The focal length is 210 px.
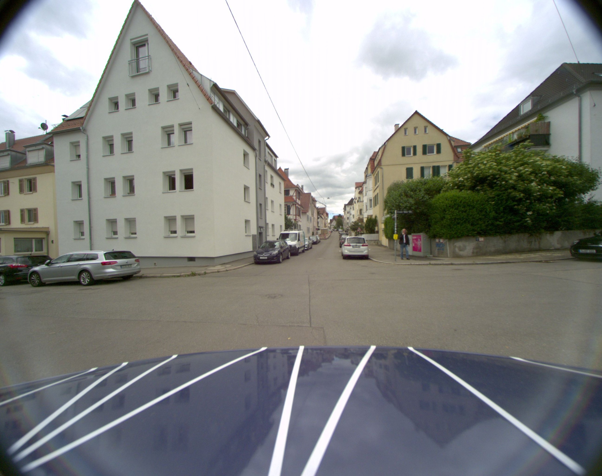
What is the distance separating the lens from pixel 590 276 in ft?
20.3

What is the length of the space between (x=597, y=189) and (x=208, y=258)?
81.7 ft

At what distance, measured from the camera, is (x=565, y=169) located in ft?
31.2

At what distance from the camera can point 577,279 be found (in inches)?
241

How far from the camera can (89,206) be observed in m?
14.7

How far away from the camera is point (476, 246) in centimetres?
1131

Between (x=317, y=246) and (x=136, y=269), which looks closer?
(x=136, y=269)

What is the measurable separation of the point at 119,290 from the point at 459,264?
47.2ft

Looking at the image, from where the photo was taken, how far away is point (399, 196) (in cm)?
1388

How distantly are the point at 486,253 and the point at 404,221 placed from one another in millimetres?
4463

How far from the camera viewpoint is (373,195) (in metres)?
35.2

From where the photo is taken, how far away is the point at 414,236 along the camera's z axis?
46.3ft

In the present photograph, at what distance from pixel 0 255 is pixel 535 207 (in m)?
38.3

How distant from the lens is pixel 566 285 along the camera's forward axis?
18.3 ft

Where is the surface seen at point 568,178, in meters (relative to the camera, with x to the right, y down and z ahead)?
(12.83, -2.96, 10.19)

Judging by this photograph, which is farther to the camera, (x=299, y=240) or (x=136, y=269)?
(x=299, y=240)

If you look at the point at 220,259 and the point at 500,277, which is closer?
the point at 500,277

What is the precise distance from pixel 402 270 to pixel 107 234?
18.8m

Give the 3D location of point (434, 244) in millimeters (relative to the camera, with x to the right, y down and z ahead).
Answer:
(7986, 260, 12785)

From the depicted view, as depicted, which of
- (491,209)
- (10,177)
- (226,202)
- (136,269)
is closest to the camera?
(136,269)

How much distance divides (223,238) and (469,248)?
14184mm

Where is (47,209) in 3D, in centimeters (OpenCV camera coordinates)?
(-2392, -284, 1982)

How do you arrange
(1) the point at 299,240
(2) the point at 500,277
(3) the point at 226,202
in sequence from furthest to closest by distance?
(1) the point at 299,240 > (3) the point at 226,202 > (2) the point at 500,277
